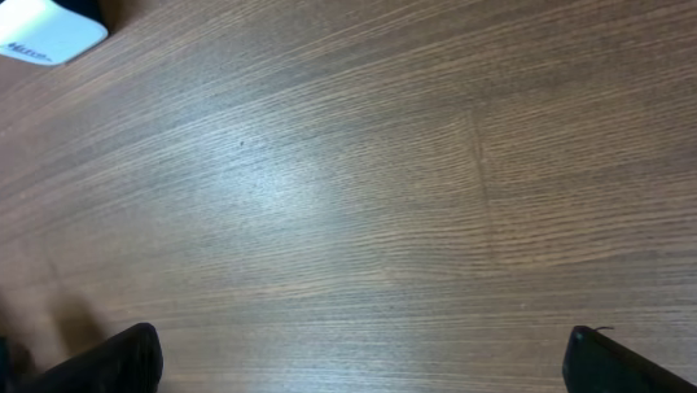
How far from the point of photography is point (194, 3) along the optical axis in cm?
32.0

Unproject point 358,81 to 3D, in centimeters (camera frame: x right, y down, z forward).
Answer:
(0.7, -7.6, 27.7)

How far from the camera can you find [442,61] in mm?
253

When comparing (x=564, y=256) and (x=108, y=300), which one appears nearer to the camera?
(x=564, y=256)

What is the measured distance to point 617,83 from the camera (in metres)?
0.218

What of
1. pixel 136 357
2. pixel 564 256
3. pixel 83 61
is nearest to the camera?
pixel 136 357

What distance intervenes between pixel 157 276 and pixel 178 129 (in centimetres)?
13.6

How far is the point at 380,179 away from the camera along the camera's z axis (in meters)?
0.282

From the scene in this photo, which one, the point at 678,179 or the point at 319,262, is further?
the point at 319,262

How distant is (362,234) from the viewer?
0.294 m

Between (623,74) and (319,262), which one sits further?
(319,262)

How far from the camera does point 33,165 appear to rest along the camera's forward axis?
43.1cm

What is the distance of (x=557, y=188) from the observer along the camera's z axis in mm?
238

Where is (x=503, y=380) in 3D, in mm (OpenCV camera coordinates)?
(101, 119, 269)

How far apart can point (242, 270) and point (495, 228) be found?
0.653ft

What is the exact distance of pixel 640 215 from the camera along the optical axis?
0.224 m

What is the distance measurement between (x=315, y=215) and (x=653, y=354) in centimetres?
22.4

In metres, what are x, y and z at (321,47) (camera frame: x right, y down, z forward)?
(-0.018, -0.101, 0.284)

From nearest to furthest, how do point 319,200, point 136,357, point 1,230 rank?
point 136,357 → point 319,200 → point 1,230

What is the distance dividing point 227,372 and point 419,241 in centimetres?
21.4

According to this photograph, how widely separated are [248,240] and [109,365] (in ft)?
0.852

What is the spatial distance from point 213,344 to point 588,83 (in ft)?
1.130

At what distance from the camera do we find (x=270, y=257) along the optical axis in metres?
0.329
